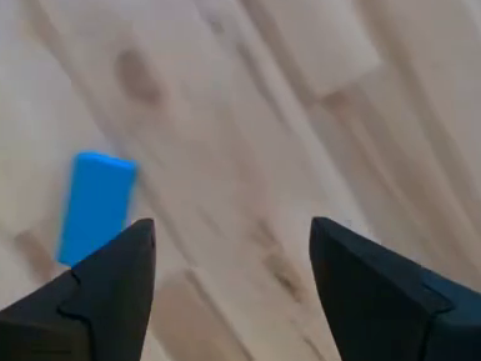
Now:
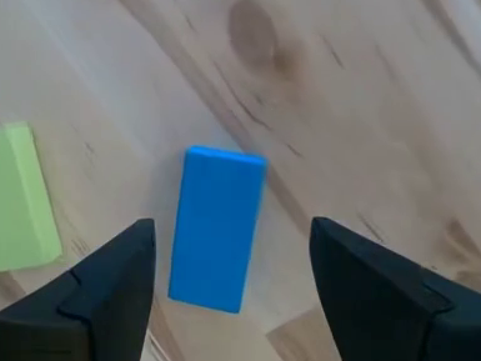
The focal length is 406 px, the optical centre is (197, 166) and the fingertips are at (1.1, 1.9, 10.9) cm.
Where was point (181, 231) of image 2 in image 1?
[72, 214]
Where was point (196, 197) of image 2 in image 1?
[81, 189]
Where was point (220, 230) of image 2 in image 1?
[98, 213]
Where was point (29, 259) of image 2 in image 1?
out of view
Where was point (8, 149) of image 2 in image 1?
out of view
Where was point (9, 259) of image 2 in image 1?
out of view
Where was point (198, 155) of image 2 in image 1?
[83, 158]
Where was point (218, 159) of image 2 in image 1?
[101, 163]
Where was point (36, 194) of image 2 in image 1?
out of view
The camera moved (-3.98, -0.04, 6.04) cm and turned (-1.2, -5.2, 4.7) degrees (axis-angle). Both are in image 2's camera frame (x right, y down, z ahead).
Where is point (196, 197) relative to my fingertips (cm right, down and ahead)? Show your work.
Same point in image 1: (81, 189)
Lens distortion: small
Without the rotation = (81, 189) rotated by (1.2, 5.2, -4.7) degrees = (122, 188)
Disparity in x = 122 - 196 = -74 px
Pixels from centre = 122 - 197 = -75 px
Depth = (focal length · move right - pixels from centre · move ahead) / disparity = (406 · (-3.98) - (-75) · 6.04) / (-74) = (-1615.88 - (-453)) / (-74) = -1162.88 / (-74) = 15.7 cm
Right of the camera = (x - centre x) · depth / focal length = (196 - 197) · 15.7 / 406 = 0.0 cm
Down from the camera = (y - centre y) · depth / focal length = (197 - 166) · 15.7 / 406 = 1.2 cm
Offset = (right, down, depth) - fingertips = (0.0, 1.2, 15.7) - (1.1, 1.9, 10.9) = (-1.1, -0.7, 4.8) cm
Would the fingertips close on that exact spot? no
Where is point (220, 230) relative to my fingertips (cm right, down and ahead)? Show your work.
Same point in image 1: (98, 213)
Lens distortion: small
Without the rotation = (98, 213) rotated by (1.2, 5.2, -4.7) degrees = (140, 210)
Disparity in x = 140 - 220 = -80 px
Pixels from centre = 140 - 197 = -57 px
Depth = (focal length · move right - pixels from centre · move ahead) / disparity = (406 · (-3.98) - (-57) · 6.04) / (-80) = (-1615.88 - (-344.28)) / (-80) = -1271.6 / (-80) = 15.9 cm
Right of the camera = (x - centre x) · depth / focal length = (220 - 197) · 15.9 / 406 = 0.9 cm
Down from the camera = (y - centre y) · depth / focal length = (230 - 166) · 15.9 / 406 = 2.5 cm
Offset = (right, down, depth) - fingertips = (0.9, 2.5, 15.9) - (1.1, 1.9, 10.9) = (-0.2, 0.6, 5.0) cm
Would the fingertips close on that exact spot? no
